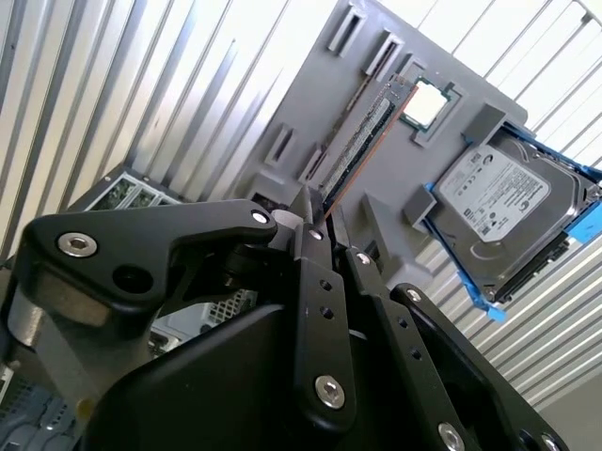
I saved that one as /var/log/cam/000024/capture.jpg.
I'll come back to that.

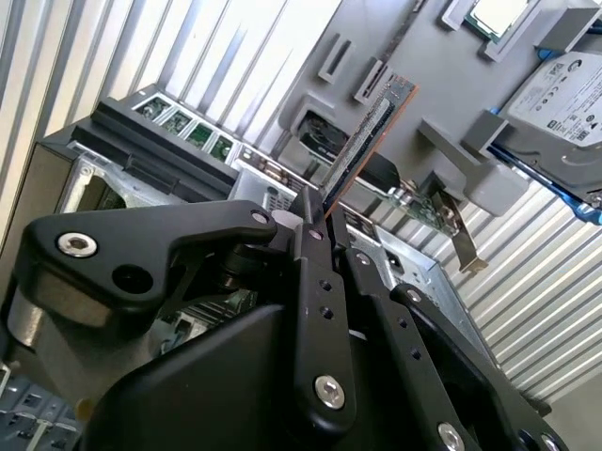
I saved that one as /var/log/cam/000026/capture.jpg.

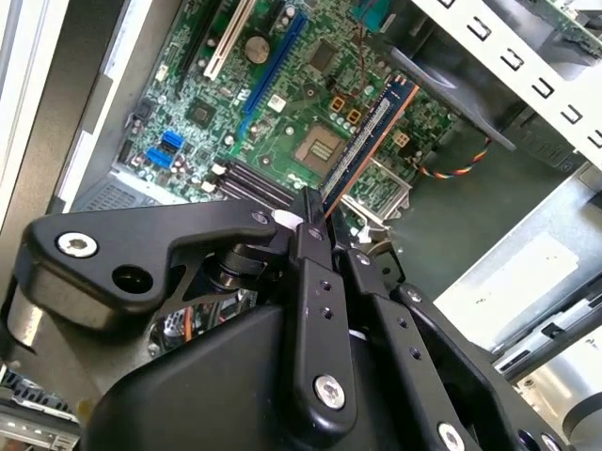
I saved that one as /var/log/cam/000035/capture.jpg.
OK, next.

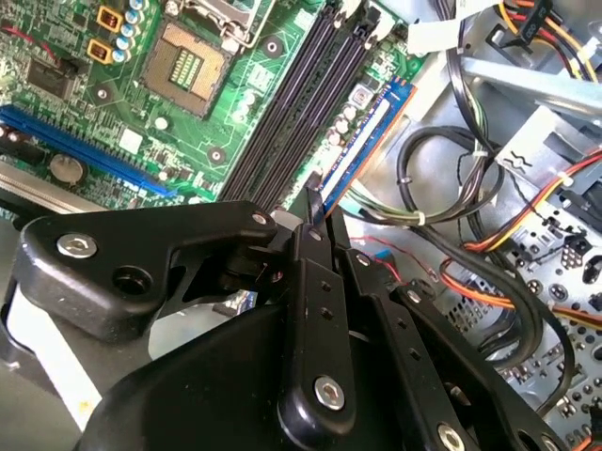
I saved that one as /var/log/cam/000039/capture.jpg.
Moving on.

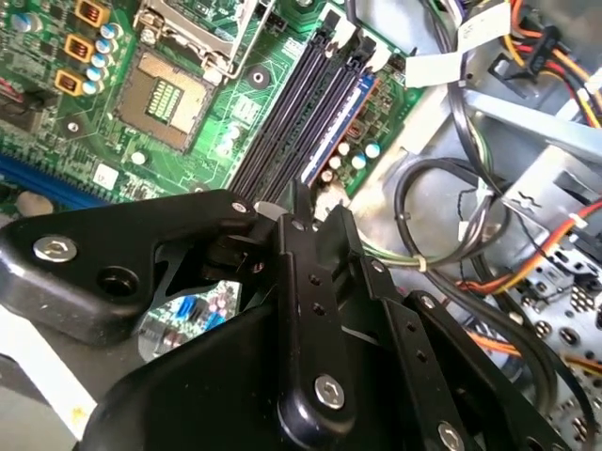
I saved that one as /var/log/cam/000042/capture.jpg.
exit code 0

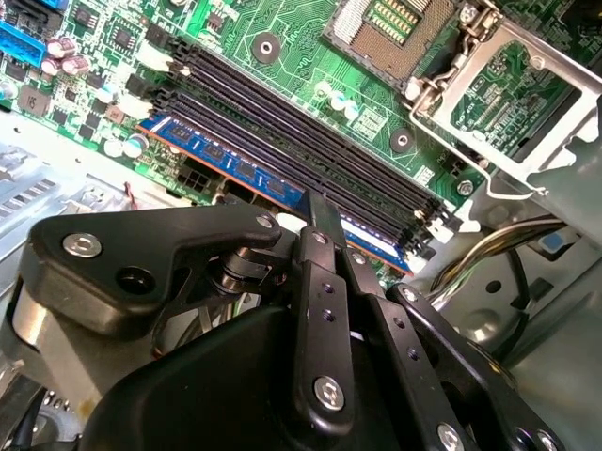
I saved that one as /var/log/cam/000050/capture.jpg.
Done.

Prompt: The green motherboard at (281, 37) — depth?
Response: 15.4 centimeters

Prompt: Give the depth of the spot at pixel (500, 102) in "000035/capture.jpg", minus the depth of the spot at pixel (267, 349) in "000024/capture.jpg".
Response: 12.1 centimeters

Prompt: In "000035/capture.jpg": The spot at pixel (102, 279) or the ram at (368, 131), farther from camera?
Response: The ram at (368, 131)

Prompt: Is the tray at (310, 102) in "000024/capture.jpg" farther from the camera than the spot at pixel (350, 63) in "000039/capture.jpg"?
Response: Yep

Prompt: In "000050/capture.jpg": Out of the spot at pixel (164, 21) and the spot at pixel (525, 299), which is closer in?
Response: The spot at pixel (164, 21)

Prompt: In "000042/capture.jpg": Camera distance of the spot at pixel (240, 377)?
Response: 6.7 centimeters

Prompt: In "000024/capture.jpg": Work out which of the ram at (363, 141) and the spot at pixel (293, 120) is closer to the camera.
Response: The ram at (363, 141)

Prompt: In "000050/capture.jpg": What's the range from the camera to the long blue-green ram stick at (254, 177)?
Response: 16.0 centimeters

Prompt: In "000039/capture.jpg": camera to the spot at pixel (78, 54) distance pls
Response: 21.2 centimeters

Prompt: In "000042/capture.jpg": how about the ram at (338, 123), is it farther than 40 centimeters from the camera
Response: Nope

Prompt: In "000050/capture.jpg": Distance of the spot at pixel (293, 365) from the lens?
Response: 6.6 centimeters

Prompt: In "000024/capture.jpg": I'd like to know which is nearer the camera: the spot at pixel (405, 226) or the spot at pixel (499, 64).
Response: The spot at pixel (499, 64)

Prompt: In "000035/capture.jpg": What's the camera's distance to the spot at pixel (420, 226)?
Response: 31.8 centimeters

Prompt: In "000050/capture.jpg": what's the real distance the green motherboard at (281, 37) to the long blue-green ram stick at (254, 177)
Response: 5.9 centimeters

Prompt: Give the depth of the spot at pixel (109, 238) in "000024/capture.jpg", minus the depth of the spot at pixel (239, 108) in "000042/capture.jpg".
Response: -13.0 centimeters

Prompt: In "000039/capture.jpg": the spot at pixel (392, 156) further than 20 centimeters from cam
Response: Yep

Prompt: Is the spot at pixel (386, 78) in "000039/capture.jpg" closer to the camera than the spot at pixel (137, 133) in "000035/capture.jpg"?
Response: Yep

